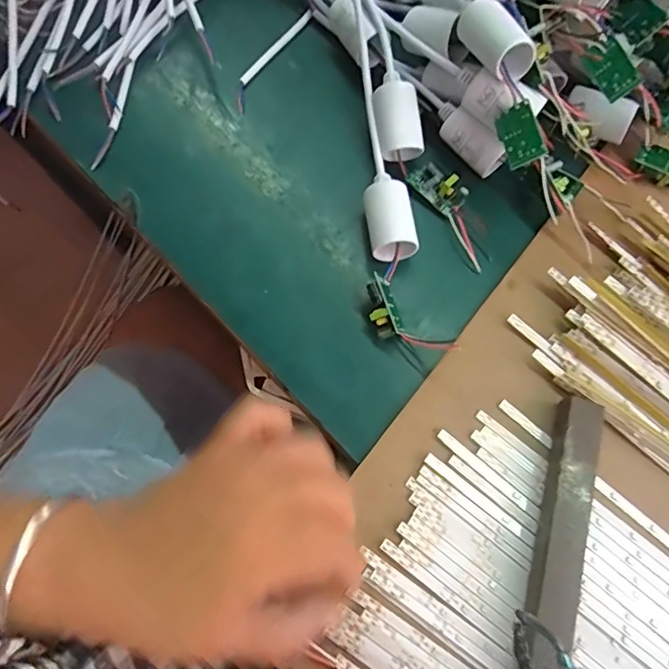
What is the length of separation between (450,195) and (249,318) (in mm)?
153

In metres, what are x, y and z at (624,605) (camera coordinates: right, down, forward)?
(0.150, 0.140, 0.267)

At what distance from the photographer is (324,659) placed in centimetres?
24.7

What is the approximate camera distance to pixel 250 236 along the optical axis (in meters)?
0.332

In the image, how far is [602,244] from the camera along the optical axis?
329mm

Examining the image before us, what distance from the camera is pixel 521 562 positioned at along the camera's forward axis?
0.270 metres

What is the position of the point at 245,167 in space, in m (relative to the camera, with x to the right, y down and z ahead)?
(-0.060, -0.113, 0.347)

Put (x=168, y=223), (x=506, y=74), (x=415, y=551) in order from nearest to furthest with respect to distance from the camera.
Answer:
1. (x=415, y=551)
2. (x=506, y=74)
3. (x=168, y=223)

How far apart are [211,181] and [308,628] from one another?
10.56 inches

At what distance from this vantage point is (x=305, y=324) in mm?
316

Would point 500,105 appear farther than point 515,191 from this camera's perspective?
No

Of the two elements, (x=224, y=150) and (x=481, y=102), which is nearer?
(x=481, y=102)

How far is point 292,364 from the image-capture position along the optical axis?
12.11 inches

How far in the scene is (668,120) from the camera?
333mm

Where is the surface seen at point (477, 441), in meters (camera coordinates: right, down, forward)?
(0.080, 0.060, 0.290)

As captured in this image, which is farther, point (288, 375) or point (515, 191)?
point (515, 191)

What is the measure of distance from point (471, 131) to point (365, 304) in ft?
0.431

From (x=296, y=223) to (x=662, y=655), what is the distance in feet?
1.014

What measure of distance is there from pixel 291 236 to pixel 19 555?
0.219 metres

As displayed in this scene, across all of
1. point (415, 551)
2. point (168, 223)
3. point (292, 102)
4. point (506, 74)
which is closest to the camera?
point (415, 551)

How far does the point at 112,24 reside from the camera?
37.0cm

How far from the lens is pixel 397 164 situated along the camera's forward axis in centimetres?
34.9

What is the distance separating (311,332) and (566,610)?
0.196 metres
